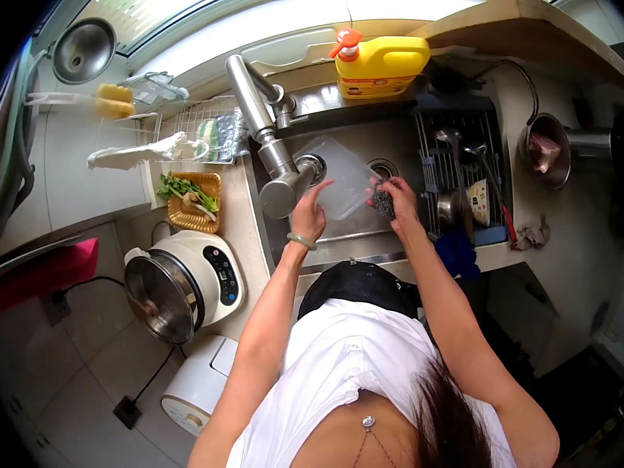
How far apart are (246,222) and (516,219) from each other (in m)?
0.717

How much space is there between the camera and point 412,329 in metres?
0.384

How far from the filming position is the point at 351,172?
53.4 cm

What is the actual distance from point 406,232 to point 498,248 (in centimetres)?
33.7

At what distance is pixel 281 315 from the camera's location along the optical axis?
16.06 inches

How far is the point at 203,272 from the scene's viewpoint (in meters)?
0.530

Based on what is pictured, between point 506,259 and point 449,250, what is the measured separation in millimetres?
218

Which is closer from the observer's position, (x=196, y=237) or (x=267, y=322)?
(x=267, y=322)

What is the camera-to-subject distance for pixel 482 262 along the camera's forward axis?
0.515 meters

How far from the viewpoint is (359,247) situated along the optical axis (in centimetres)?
77.0

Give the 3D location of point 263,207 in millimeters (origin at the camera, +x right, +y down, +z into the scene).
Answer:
(-35, -19, 169)

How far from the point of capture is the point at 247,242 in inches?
23.13

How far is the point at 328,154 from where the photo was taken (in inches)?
22.40

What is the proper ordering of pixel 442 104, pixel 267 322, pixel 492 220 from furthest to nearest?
pixel 492 220
pixel 442 104
pixel 267 322

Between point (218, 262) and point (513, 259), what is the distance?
0.804m

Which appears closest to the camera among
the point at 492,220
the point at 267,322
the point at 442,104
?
the point at 267,322

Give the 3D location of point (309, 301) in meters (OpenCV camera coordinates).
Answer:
(-0.007, 0.133, 0.465)

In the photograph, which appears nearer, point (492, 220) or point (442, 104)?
point (442, 104)

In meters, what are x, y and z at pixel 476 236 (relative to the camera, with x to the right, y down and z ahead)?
(0.415, 0.001, 0.506)

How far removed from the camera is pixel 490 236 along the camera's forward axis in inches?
19.53

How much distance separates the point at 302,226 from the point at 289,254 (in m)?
0.062

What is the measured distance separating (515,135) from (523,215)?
220 mm
